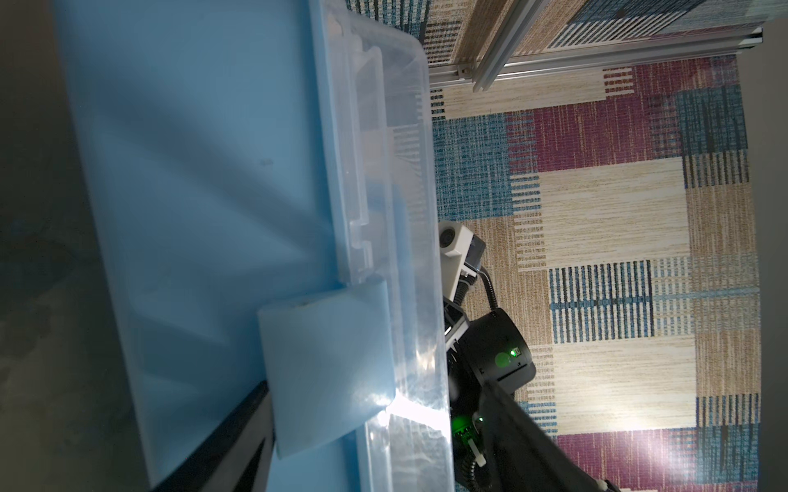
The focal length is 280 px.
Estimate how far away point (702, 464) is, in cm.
61.6
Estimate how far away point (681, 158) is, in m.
0.59
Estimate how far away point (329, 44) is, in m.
0.10
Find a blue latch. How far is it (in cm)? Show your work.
Location: (324, 362)
Endpoints: (321, 294), (341, 436)
Size in the image = √((341 − 321)² + (436 − 294)²) = 143 px
True size ≈ 4.6 cm
Depth = focal length × true size ÷ size in the image = 280 × 4.6 ÷ 143 = 9.0 cm
